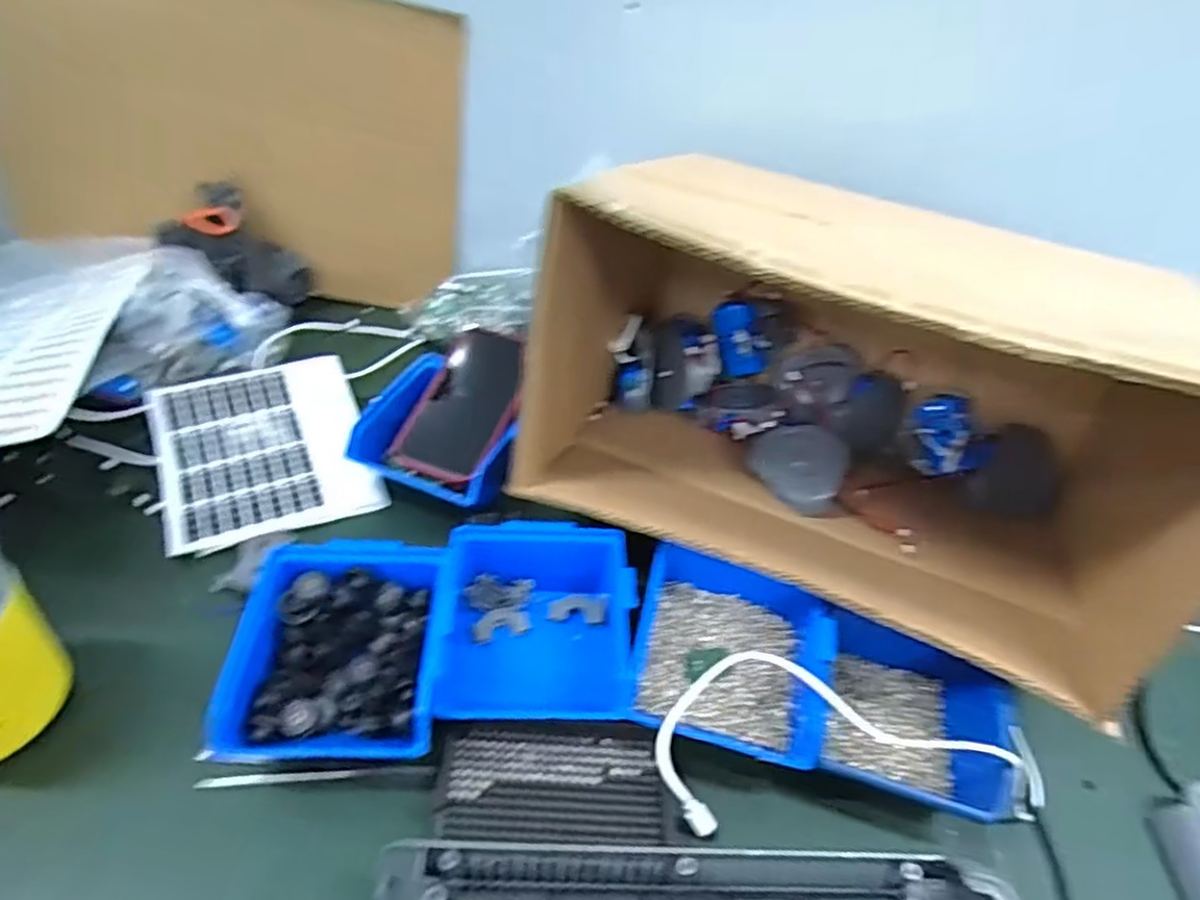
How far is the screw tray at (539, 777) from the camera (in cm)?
42.0
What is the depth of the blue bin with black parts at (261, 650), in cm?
44.6
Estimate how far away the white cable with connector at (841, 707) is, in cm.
43.6
